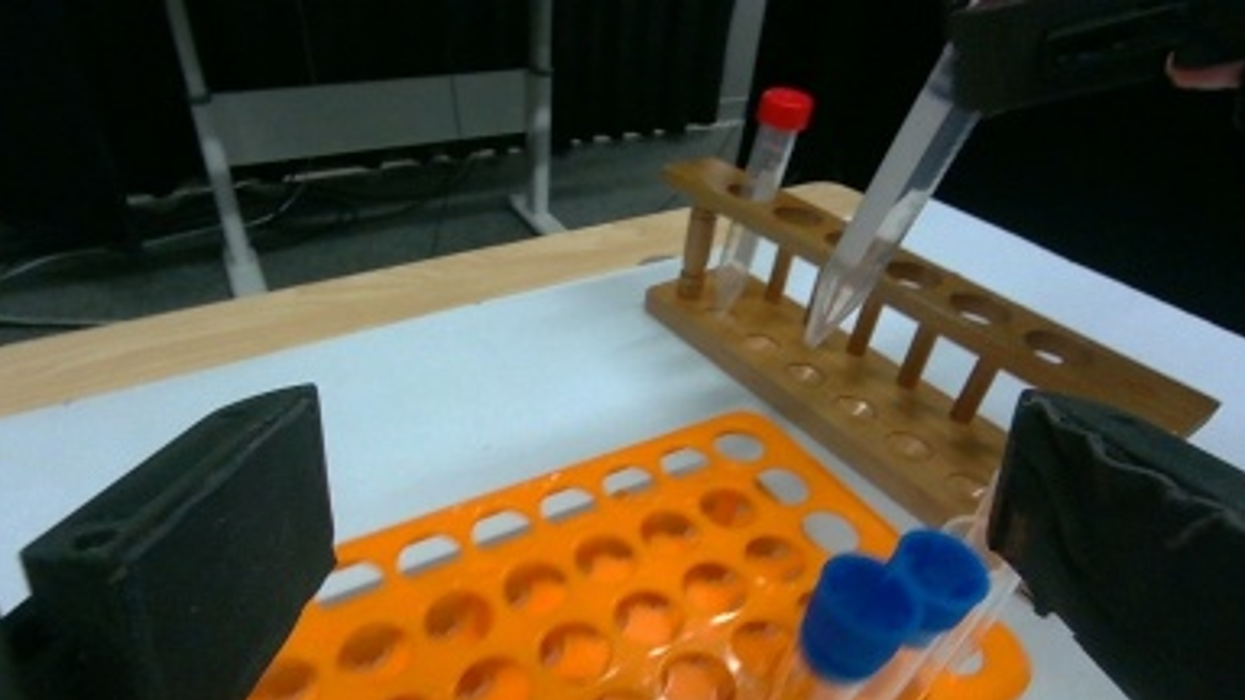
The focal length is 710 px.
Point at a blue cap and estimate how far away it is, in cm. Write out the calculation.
Pixel: (864, 614)
Edges: (834, 680), (884, 564)
Size in the image = √((884 − 834)² + (680 − 564)²) = 126 px
Real size ≈ 2.1 cm
Depth = focal length × real size / size in the image = 710 × 2.1 / 126 = 11.8 cm
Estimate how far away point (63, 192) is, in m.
1.392
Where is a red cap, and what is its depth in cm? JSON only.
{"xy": [786, 105], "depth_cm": 29.5}
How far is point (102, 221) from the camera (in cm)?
140.5
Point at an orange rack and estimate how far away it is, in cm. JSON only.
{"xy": [549, 633], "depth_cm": 18.1}
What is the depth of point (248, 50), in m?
1.605
